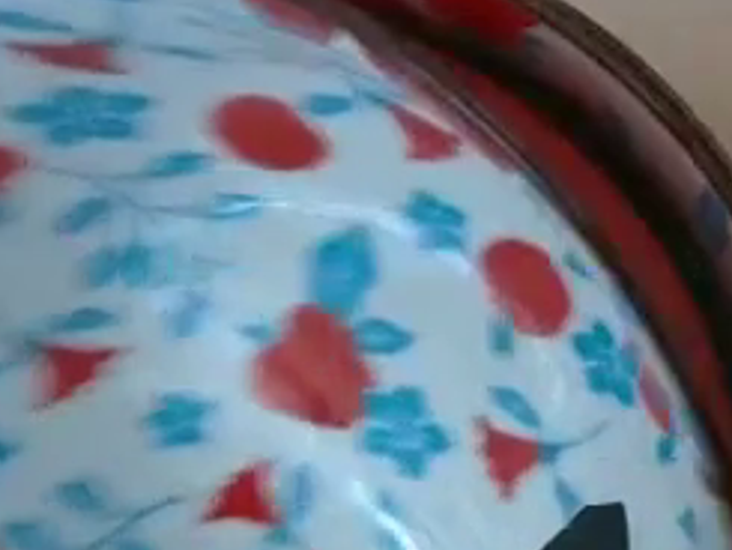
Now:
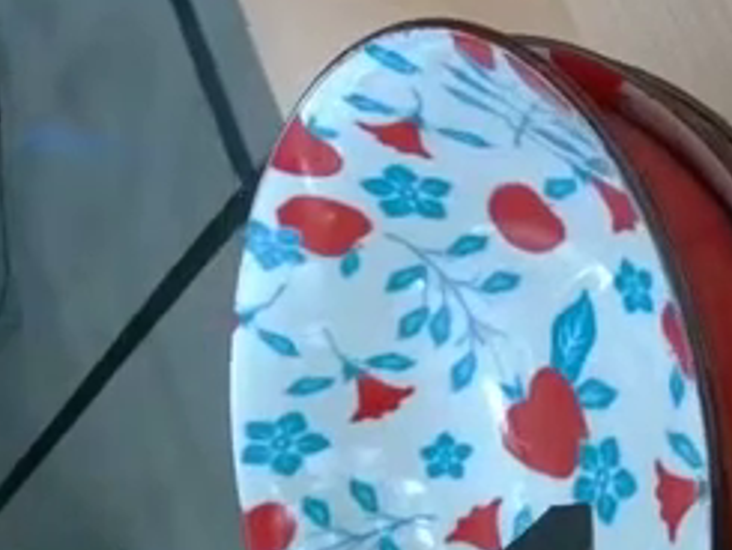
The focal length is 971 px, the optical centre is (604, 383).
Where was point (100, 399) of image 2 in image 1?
out of view
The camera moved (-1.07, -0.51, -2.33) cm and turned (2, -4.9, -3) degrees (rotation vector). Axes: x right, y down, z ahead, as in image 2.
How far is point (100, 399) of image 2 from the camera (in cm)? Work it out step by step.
Same point in image 1: out of view, so can't triangulate
Depth by eye: about 260.1 cm
